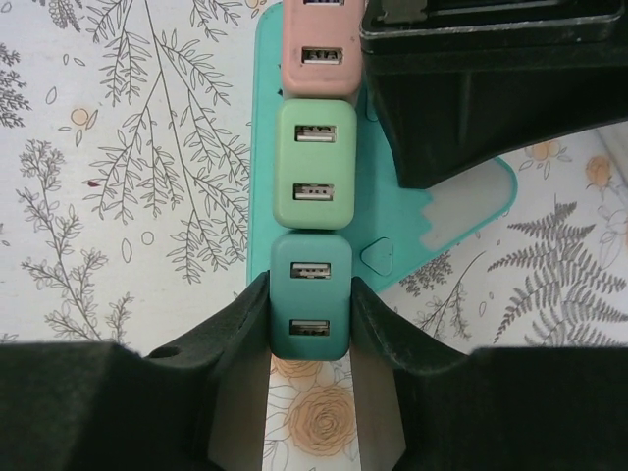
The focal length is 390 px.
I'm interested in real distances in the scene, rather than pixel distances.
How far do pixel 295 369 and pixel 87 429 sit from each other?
0.174 meters

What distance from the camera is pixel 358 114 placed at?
15.9 cm

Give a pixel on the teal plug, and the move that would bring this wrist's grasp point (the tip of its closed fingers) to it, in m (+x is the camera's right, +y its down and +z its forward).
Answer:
(311, 295), offset (0.000, 0.001, -0.022)

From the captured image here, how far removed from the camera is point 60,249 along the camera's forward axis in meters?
0.176

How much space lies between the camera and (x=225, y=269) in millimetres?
192

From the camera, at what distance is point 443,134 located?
0.124m

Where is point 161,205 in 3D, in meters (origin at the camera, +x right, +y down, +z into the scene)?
(-0.074, -0.014, 0.185)

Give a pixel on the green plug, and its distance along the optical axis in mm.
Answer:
[316, 162], 123 mm

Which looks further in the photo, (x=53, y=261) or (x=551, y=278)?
(x=551, y=278)

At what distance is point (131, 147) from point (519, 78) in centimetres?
16.2

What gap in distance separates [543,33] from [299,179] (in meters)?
0.073

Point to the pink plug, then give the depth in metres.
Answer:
(319, 50), 0.121 metres

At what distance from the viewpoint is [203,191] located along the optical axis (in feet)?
0.618

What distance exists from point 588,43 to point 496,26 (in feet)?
0.058

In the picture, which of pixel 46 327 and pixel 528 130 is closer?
pixel 528 130

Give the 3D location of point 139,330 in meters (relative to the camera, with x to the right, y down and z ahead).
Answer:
(-0.085, 0.046, 0.185)

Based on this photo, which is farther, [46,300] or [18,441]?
[46,300]

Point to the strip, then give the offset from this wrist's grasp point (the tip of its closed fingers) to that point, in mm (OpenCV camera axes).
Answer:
(481,191), offset (72, -37, 14)

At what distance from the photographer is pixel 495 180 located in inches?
6.43

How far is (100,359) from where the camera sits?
0.038 meters

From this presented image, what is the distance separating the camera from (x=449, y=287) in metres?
0.218
